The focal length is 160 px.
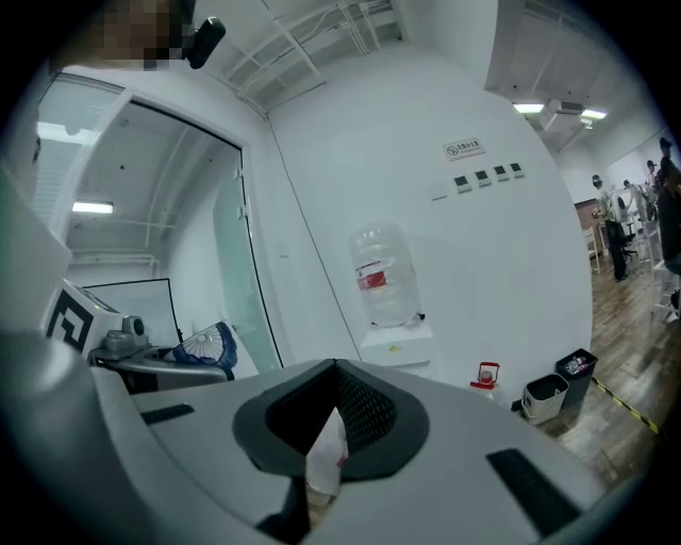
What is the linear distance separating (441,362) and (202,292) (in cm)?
231.7

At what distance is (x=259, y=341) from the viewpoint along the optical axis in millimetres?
894

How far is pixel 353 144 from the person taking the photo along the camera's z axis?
33.38 inches

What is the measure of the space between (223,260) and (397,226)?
4.463 ft

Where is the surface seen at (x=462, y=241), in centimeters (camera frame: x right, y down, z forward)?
(61.1, -17.4, 68.5)

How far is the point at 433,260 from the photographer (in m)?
0.74

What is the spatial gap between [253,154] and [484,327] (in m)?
1.81

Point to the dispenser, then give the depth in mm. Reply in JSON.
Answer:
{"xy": [396, 344], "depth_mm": 568}

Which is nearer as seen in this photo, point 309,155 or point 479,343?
point 479,343

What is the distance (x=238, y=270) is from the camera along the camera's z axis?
96.8 centimetres

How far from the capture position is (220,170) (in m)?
1.25

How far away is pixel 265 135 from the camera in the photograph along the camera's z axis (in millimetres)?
1073

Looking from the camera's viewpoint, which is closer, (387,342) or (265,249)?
(387,342)

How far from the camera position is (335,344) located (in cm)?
94.7

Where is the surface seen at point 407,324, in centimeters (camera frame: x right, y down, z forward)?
(27.7, 20.2, 62.7)

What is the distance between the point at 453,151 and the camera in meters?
0.65

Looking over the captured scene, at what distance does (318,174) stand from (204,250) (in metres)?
1.51
